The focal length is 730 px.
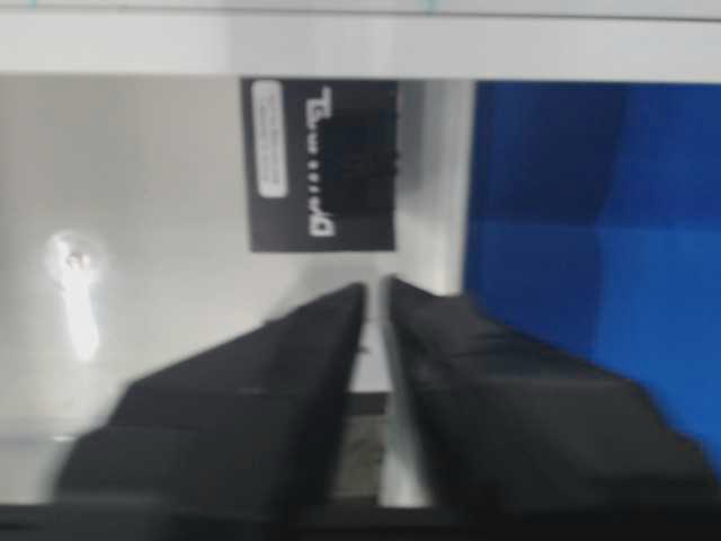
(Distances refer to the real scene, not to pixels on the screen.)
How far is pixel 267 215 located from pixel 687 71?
123 millimetres

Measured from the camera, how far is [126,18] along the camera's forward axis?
17.6cm

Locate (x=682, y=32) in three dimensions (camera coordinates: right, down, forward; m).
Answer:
(0.082, -0.063, 0.183)

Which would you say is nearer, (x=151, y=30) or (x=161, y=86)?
(x=151, y=30)

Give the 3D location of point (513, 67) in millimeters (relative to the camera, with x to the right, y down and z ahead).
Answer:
(40, -54, 185)

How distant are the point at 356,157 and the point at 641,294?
154 millimetres

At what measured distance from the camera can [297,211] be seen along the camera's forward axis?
225 millimetres

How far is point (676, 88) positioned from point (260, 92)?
0.161 meters

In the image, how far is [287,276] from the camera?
29.2cm

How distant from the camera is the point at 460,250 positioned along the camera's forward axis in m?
0.255

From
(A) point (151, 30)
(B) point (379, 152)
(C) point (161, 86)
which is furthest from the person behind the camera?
(C) point (161, 86)

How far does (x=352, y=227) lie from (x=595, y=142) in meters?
0.113

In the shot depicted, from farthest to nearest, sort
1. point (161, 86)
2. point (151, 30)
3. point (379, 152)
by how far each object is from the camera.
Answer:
point (161, 86) → point (379, 152) → point (151, 30)

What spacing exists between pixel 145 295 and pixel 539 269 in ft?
0.522

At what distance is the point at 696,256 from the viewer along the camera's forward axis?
0.985 ft

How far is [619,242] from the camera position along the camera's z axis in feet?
0.974

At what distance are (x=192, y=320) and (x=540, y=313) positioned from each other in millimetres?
144

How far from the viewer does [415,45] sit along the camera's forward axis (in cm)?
18.1

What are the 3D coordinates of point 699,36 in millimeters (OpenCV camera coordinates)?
(86, -62, 184)

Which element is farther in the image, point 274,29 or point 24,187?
point 24,187

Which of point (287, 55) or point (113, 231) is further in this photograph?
point (113, 231)

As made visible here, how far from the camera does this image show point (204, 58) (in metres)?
0.180

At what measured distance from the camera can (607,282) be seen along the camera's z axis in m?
0.303
